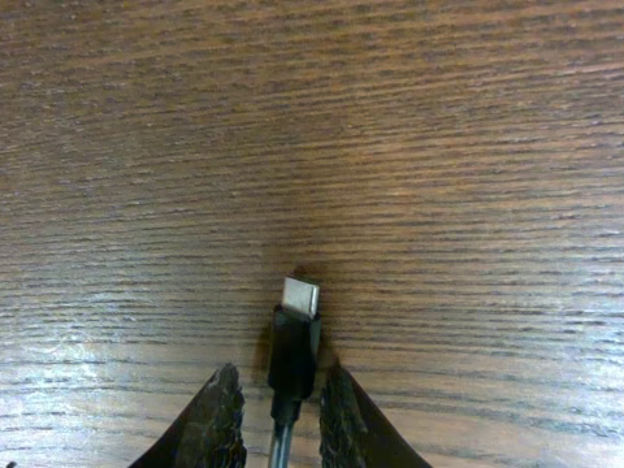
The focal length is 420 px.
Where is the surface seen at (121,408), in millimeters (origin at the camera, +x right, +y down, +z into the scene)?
(-53, 48, 113)

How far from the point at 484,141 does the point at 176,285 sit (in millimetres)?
76

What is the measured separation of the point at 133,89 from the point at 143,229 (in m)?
0.032

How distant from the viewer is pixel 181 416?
67 millimetres

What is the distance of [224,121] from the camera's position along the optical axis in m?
0.091

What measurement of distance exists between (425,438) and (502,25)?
0.089 meters

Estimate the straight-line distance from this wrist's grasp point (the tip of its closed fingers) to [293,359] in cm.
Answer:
0.8

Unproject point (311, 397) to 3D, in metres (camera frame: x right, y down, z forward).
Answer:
(0.000, 0.039, 0.102)

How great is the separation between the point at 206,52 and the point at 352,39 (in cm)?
3.1

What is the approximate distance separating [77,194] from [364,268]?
72 mm

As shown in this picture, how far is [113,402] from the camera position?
4.45 inches

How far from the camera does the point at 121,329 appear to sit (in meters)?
0.107

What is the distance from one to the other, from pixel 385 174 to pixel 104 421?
102 mm

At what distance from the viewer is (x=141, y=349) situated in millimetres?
108

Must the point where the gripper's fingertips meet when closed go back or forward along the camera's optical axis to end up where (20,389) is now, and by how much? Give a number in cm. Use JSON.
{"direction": "forward", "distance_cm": 2.3}

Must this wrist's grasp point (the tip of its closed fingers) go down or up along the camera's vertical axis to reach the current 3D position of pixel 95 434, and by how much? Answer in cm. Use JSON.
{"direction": "down", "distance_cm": 2.3}

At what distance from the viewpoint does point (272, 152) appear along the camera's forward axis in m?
0.091

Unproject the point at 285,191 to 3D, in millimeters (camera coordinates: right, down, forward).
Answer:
(-6, -9, 92)

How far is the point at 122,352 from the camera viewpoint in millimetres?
109

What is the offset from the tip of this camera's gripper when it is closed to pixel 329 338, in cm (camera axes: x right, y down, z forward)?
(1.0, -1.0, 0.3)

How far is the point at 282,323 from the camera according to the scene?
0.091m

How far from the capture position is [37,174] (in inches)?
3.97
